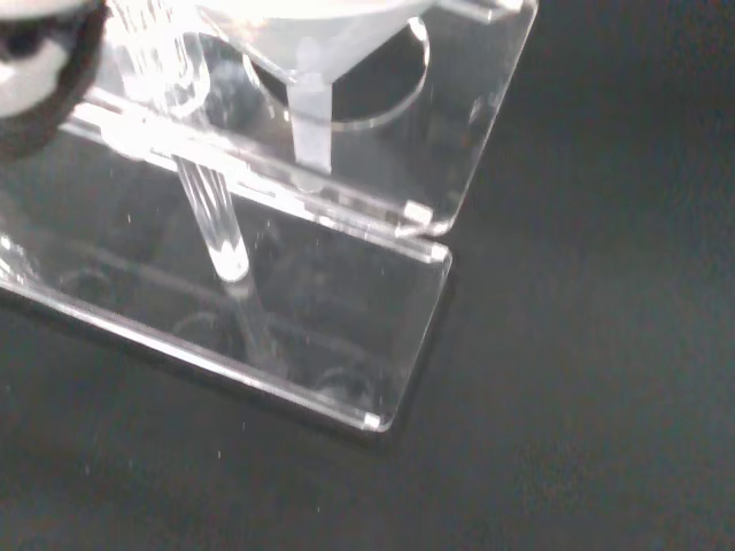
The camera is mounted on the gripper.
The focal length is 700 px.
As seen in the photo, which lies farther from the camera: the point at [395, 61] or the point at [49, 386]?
the point at [395, 61]
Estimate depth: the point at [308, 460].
0.309 meters
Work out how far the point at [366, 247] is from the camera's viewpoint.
0.351 meters
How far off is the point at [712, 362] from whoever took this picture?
0.333 meters
